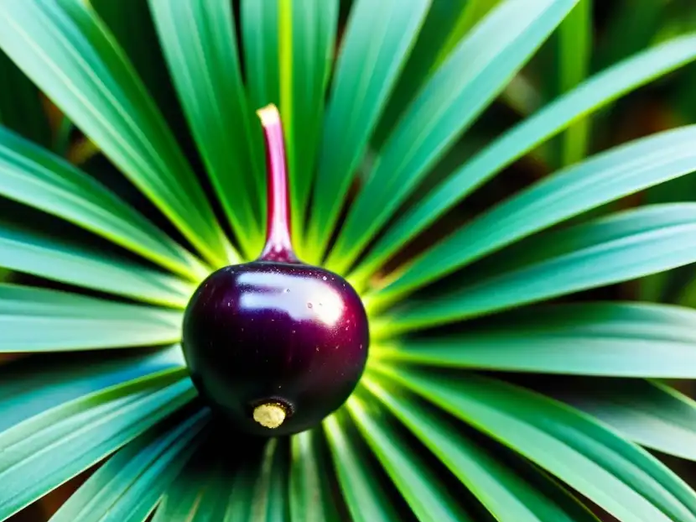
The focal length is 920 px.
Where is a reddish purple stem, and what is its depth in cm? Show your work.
Position in the image: (276, 190)
Edge pixels: (271, 105), (281, 261)
Apparent size = √((281 - 271)² + (261 - 105)²) = 156 px
Real size ≈ 1.2 cm
Depth = focal length × real size / apparent size = 920 × 1.2 / 156 = 7.1 cm
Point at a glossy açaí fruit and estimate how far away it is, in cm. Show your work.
Position in the image: (275, 327)
Edge pixels: (275, 108), (275, 433)
Apparent size = 433 - 108 = 325 px
Real size ≈ 2.2 cm
Depth = focal length × real size / apparent size = 920 × 2.2 / 325 = 6.2 cm
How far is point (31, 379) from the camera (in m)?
0.068
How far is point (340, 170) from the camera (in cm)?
7.5
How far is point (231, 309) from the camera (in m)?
0.062
